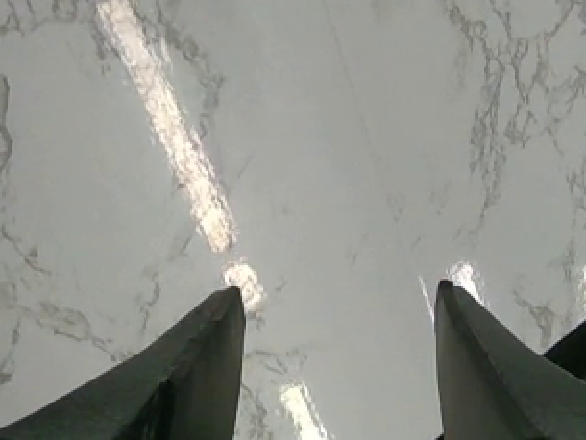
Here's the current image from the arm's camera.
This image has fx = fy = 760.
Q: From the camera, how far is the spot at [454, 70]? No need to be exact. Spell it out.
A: Three hundred forty-three millimetres.
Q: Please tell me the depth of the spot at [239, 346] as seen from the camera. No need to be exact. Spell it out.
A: One hundred forty-two millimetres.
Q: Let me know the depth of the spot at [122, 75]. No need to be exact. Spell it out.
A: Two hundred seventy-two millimetres.
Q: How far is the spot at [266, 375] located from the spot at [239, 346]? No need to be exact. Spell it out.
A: Two hundred one millimetres.
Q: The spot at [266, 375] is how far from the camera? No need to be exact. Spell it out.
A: Three hundred thirty-eight millimetres.
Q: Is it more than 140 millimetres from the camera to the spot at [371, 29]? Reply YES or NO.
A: YES.
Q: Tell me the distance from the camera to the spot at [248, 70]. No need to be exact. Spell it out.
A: Two hundred ninety-five millimetres.
